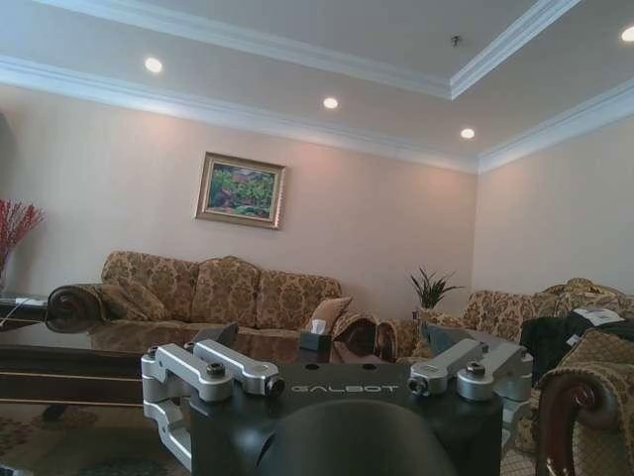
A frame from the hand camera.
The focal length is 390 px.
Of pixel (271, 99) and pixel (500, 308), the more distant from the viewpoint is pixel (271, 99).
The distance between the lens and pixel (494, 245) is 386 centimeters.
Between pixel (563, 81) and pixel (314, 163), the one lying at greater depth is pixel (314, 163).
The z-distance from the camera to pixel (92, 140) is 339 centimeters.
